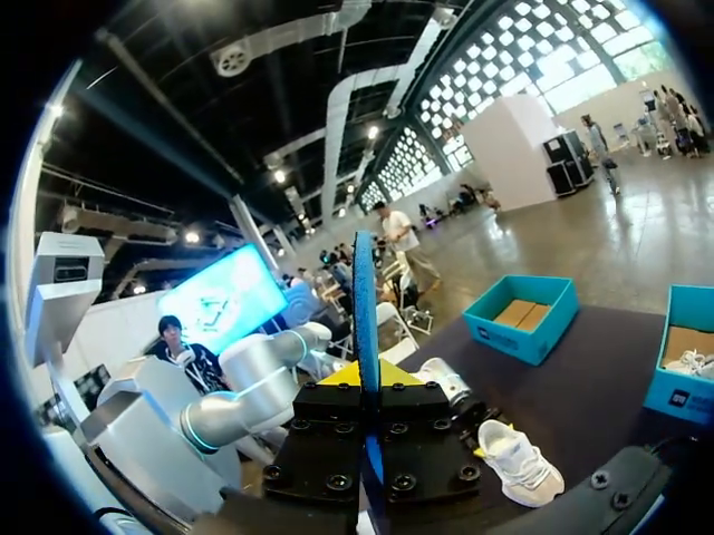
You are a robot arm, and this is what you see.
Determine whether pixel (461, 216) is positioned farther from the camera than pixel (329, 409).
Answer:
yes
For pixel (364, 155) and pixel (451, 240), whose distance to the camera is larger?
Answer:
pixel (364, 155)
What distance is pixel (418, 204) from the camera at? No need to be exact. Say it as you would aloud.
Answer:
seven hundred forty-three centimetres
